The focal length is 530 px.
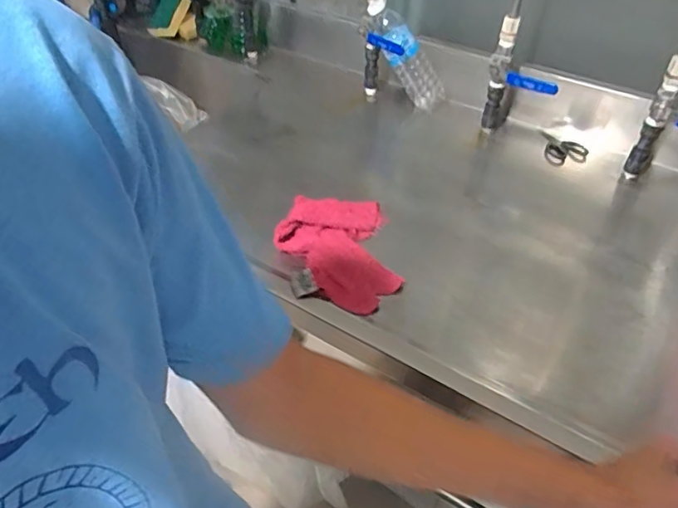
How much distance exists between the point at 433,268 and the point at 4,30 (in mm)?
601

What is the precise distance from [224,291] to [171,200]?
69mm

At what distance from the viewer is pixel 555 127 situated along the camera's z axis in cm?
94.9

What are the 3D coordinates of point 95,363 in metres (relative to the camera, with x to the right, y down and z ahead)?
(-0.109, 0.050, 0.240)

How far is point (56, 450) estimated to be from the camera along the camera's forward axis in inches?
9.30

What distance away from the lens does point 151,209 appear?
10.57 inches

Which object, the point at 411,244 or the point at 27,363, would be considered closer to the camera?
the point at 27,363

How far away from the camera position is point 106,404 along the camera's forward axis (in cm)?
25.1

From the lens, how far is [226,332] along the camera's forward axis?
12.68 inches

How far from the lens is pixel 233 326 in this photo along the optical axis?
0.32m

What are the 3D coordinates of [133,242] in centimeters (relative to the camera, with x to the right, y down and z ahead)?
(-10.1, -0.6, 26.3)

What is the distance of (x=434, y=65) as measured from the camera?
100.8 cm

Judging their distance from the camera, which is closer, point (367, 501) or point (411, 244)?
point (411, 244)

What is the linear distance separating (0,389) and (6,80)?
0.12 meters

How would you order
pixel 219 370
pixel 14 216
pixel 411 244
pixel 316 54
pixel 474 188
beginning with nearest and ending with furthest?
pixel 14 216 → pixel 219 370 → pixel 411 244 → pixel 474 188 → pixel 316 54

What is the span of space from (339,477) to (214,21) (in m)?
1.02

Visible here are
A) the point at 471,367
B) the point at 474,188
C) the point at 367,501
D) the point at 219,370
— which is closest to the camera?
the point at 219,370

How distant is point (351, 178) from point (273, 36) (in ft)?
1.73

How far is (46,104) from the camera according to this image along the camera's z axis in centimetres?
22.1

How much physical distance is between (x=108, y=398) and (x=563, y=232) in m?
0.70

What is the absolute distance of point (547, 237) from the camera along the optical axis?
77.7 centimetres

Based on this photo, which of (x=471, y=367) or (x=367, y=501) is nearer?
(x=471, y=367)

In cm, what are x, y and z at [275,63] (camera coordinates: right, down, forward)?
(-14.1, -42.4, 118.9)
